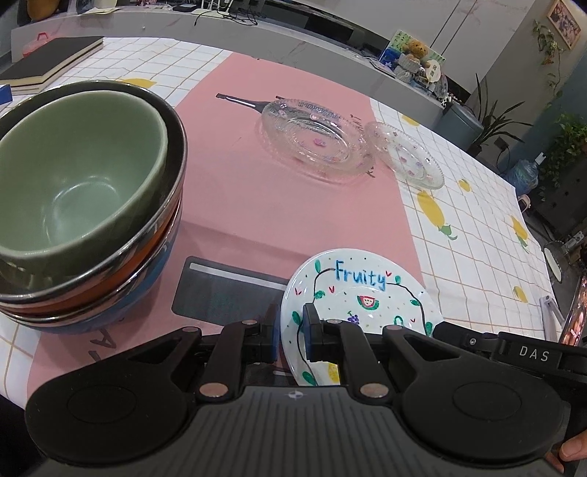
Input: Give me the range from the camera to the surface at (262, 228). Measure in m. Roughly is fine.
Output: ~0.22m
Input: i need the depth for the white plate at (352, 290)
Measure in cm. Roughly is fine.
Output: ~20cm
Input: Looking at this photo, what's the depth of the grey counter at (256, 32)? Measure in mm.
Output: ~1077mm
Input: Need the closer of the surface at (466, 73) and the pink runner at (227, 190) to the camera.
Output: the pink runner at (227, 190)
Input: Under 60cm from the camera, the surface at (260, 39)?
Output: no
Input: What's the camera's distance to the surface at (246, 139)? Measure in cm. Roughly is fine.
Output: ~27cm
